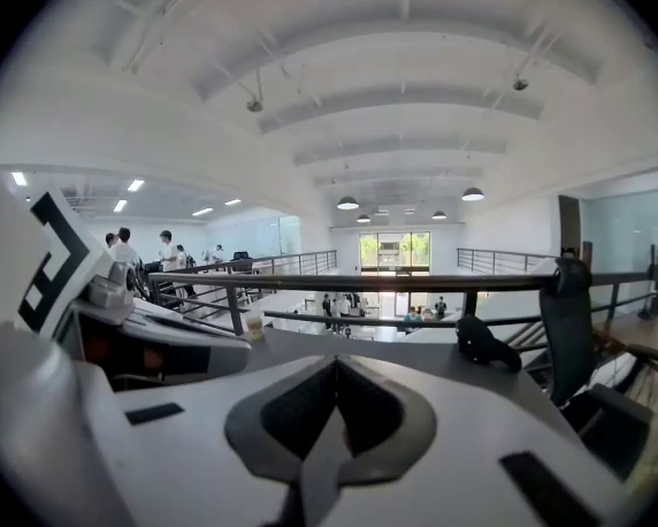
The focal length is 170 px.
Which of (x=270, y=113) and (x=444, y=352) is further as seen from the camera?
(x=270, y=113)

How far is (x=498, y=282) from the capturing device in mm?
591

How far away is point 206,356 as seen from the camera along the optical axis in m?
0.094

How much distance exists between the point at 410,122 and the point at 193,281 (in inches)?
176.10

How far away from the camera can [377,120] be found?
291.6 centimetres

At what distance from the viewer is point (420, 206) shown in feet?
19.516

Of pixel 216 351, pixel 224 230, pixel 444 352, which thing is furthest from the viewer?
pixel 224 230

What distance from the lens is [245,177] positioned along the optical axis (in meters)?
2.973

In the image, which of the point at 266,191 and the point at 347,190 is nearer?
the point at 266,191

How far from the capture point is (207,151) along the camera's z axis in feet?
7.089

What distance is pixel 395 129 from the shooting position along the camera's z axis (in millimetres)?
3163

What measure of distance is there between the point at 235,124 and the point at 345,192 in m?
4.459

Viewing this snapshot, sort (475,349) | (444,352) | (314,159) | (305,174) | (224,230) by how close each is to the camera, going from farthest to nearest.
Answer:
(224,230), (305,174), (314,159), (444,352), (475,349)

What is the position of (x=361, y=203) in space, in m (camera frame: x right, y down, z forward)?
(1.266, -2.372, 6.543)

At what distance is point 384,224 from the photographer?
6.631 meters

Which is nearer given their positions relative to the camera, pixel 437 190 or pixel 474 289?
pixel 474 289

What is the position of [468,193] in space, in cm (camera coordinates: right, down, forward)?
(314.3, -161.5, 312.9)

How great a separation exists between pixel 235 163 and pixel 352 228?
509.0cm

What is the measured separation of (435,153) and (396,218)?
2948 mm

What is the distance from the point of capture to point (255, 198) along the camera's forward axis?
10.860 ft

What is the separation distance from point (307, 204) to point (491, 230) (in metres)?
5.785

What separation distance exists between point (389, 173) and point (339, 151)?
1.763 metres

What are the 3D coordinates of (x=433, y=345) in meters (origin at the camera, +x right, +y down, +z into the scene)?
(0.429, 0.341, 0.608)
